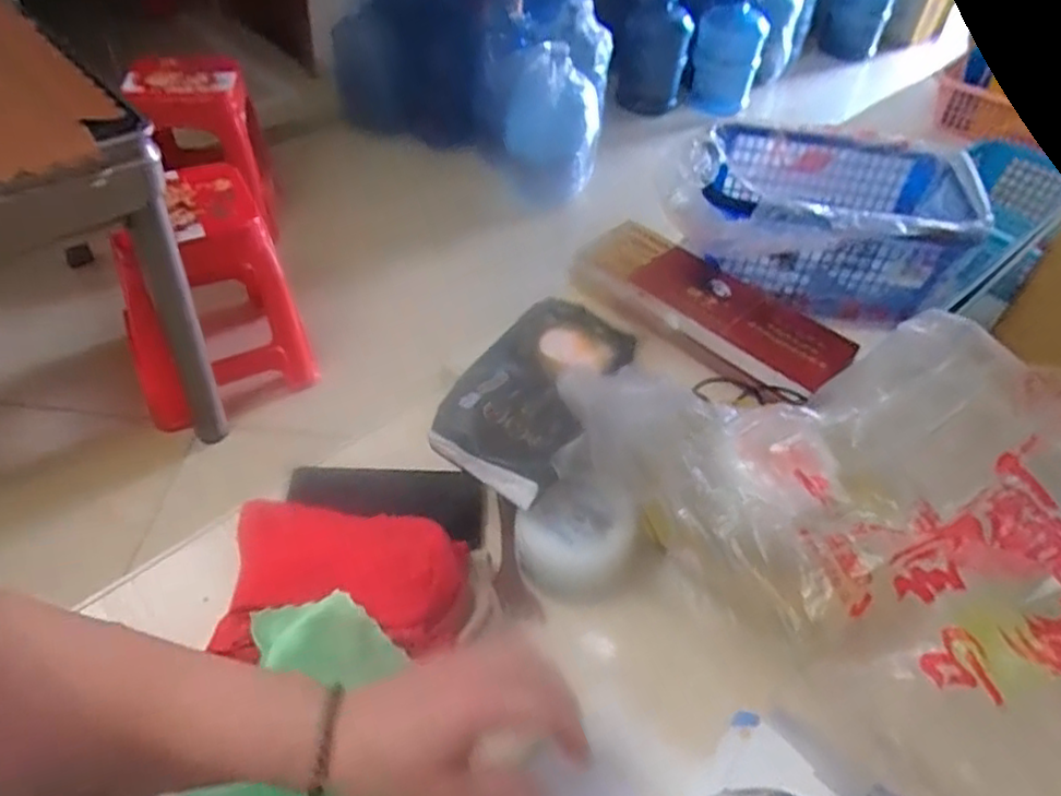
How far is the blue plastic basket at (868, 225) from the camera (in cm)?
78.7
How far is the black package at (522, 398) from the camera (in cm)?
58.4
